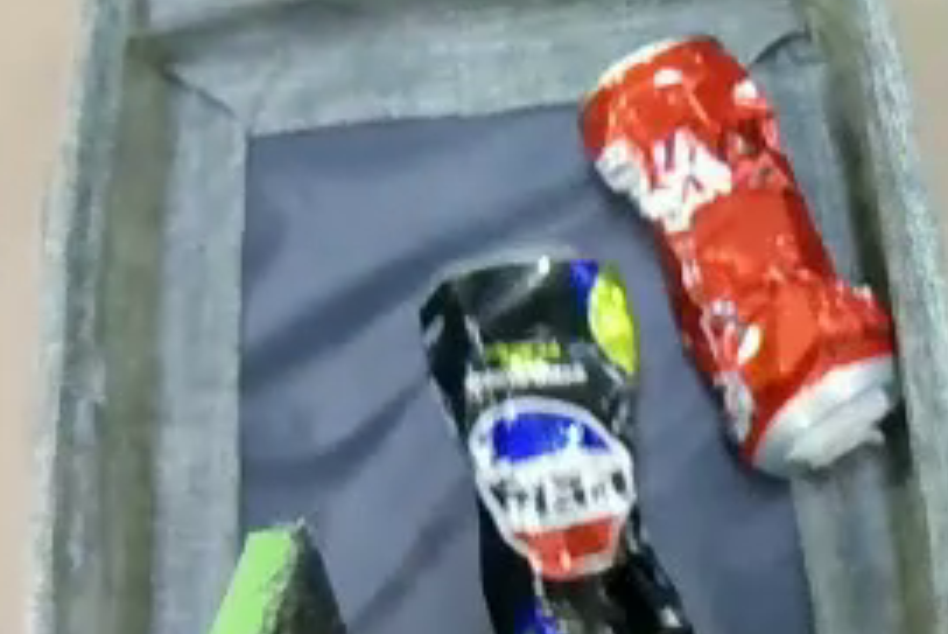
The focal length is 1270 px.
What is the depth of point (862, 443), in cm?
35.3
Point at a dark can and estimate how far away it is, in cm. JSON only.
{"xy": [550, 509], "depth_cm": 30.4}
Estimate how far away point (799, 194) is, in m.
0.36
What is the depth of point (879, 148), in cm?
33.1
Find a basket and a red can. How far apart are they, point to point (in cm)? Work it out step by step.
Basket: pixel (141, 246), depth ~ 36.2 cm
Red can: pixel (732, 253), depth ~ 34.5 cm
Gap in the image plane ~ 17.4 cm
Depth gap = 36.2 - 34.5 = 1.7 cm
Straight-line distance = sqrt(gap in the image plane**2 + depth gap**2) = sqrt(17.4**2 + 1.7**2) = 17.5 cm
